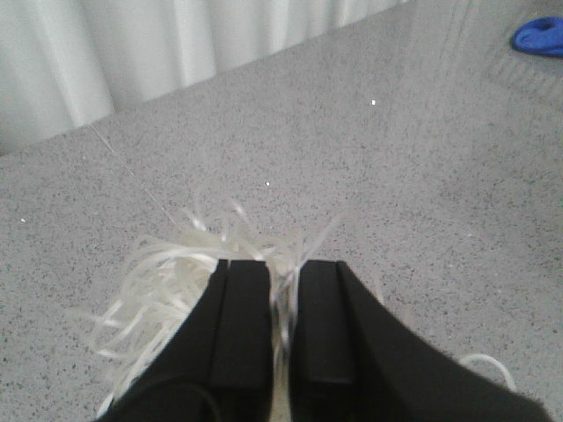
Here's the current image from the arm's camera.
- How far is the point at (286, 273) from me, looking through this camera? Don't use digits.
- Twelve centimetres
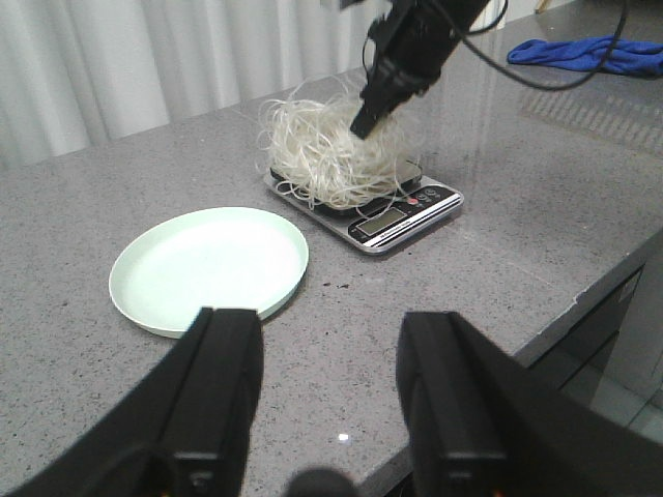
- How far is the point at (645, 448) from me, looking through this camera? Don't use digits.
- Seven centimetres
